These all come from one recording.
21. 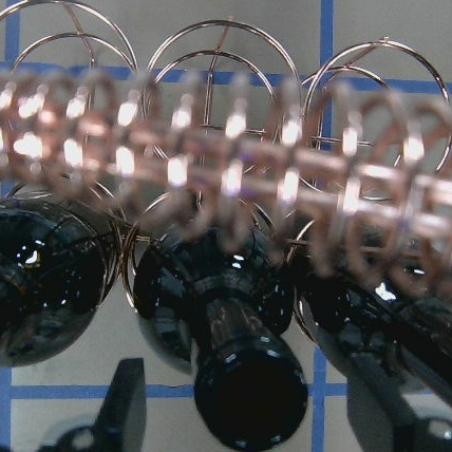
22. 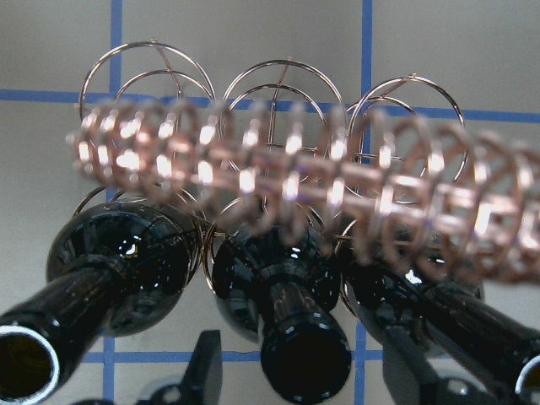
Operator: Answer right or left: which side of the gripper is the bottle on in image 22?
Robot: Left.
